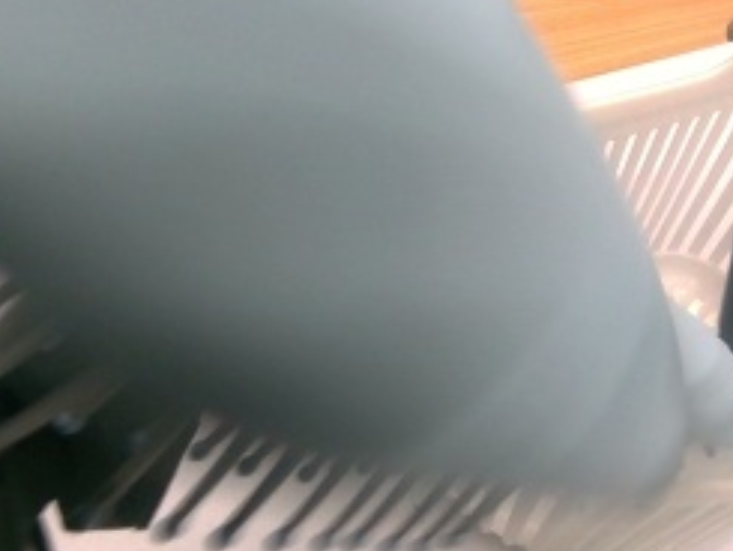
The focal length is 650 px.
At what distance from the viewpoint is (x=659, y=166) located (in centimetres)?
17.5

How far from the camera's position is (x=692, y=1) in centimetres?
35.0

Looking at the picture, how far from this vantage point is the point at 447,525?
18.8cm

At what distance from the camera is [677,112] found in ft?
0.522

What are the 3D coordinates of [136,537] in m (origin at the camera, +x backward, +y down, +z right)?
(-0.195, 0.075, -0.065)

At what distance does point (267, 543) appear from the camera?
0.622 ft

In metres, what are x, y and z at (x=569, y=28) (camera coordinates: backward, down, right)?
(-0.341, -0.134, 0.110)

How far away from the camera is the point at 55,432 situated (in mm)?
74

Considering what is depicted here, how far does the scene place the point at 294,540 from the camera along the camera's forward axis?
0.190 meters

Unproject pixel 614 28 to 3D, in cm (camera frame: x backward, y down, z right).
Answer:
(-33.9, -13.5, 13.5)

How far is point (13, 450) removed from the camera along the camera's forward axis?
6.6 centimetres

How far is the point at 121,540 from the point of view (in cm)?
19.5
